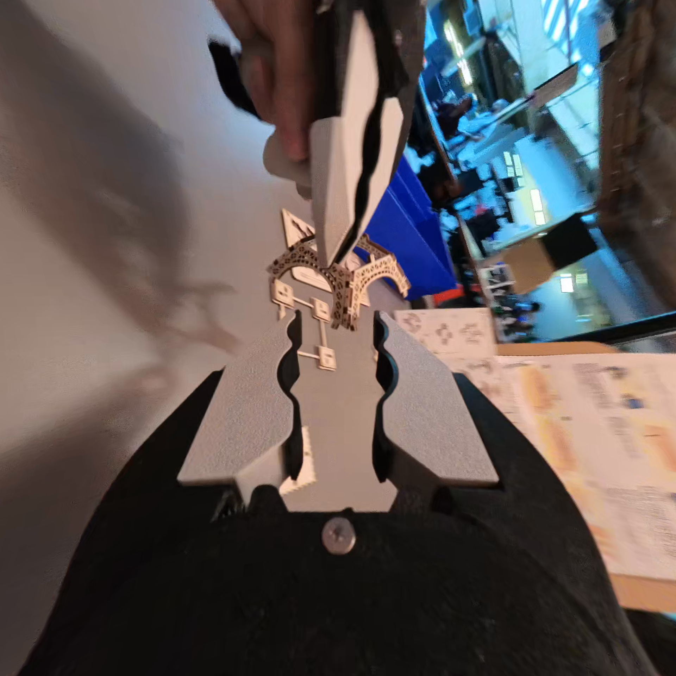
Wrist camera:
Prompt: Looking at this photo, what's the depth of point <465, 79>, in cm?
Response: 487.8 cm

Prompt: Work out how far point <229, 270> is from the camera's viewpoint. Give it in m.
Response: 0.245 m

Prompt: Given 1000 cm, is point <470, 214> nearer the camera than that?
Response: Yep

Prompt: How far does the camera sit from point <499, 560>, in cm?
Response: 4.7 cm

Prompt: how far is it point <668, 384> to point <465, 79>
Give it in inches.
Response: 258.9 in

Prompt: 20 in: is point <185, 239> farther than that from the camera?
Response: Nope

